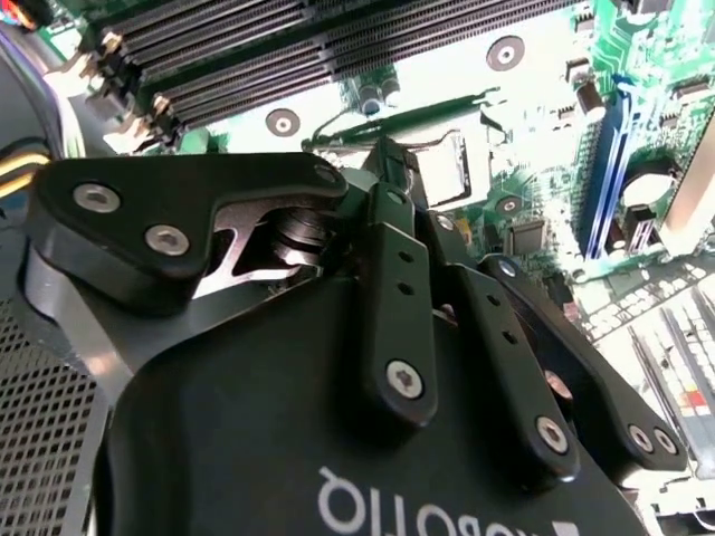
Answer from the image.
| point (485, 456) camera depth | 7.5cm |
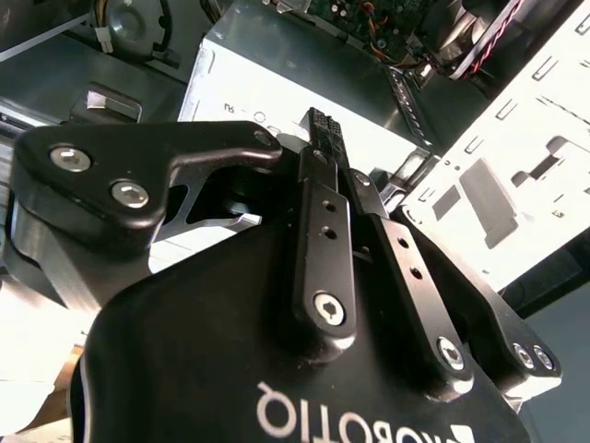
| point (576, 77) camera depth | 32.3cm |
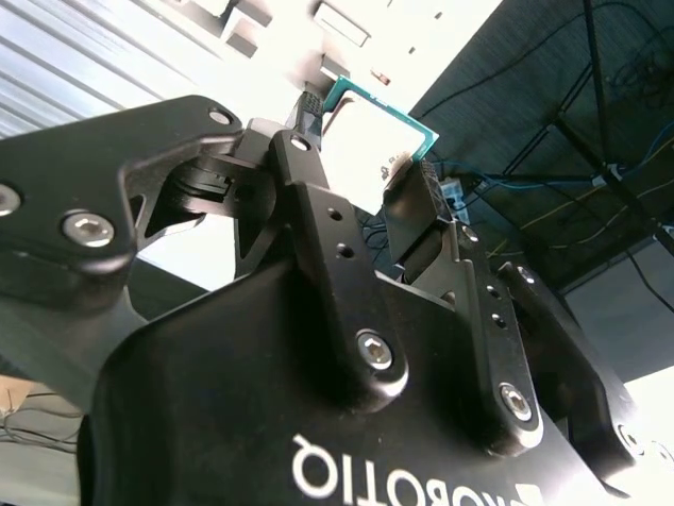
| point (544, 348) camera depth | 11.9cm |
